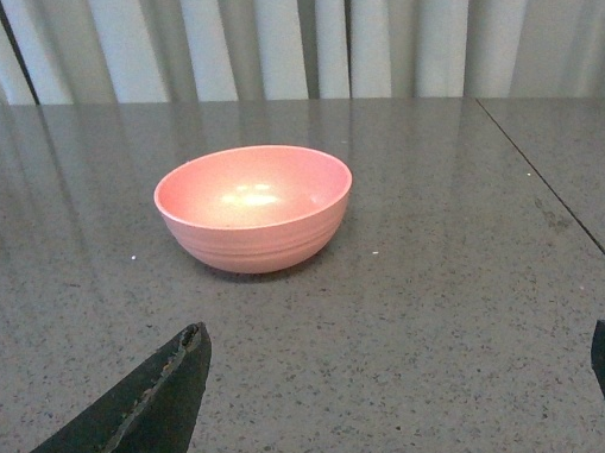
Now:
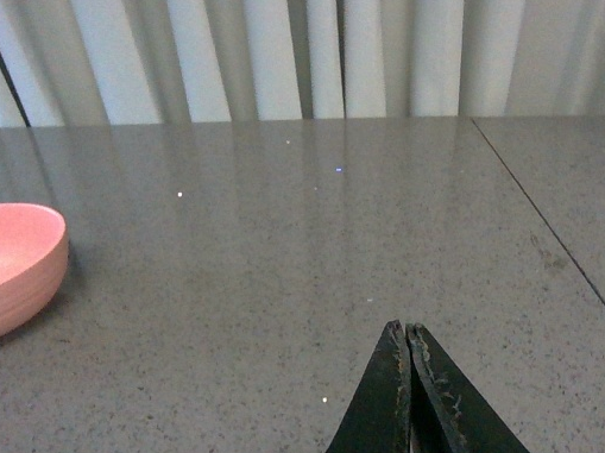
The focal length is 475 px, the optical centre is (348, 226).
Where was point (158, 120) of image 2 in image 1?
[166, 99]
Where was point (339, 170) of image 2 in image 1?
[344, 142]
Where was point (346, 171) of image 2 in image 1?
[352, 143]
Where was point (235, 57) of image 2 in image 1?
[243, 37]
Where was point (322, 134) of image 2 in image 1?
[328, 112]
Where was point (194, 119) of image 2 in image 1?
[201, 98]
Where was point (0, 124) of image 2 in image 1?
[10, 102]
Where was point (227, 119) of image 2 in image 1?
[234, 99]
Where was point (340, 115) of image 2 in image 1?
[346, 96]
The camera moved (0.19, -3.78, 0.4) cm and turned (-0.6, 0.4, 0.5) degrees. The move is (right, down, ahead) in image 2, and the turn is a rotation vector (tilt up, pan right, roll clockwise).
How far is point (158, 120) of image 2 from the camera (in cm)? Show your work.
Match in image 1: (166, 99)
Lens distortion: small
With the camera's turn undone = (166, 99) rotated by (0.6, -0.4, -0.5) degrees = (161, 95)
Shift in y = 95 - 120 = -25 px
Pixels from centre = 95 - 226 = -131 px
Depth = (focal length * move down - pixels from centre * move ahead) / shift = (475 * (-3.78) - (-131) * 0.4) / (-25) = (-1795.5 - (-52.4)) / (-25) = -1743.1 / (-25) = 69.7 cm
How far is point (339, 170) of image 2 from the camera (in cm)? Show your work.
Match in image 1: (344, 142)
Lens distortion: small
With the camera's turn undone = (344, 142) rotated by (0.6, -0.4, -0.5) degrees = (340, 137)
Shift in y = 137 - 170 = -33 px
Pixels from centre = 137 - 226 = -89 px
Depth = (focal length * move down - pixels from centre * move ahead) / shift = (475 * (-3.78) - (-89) * 0.4) / (-33) = (-1795.5 - (-35.6)) / (-33) = -1759.9 / (-33) = 53.3 cm
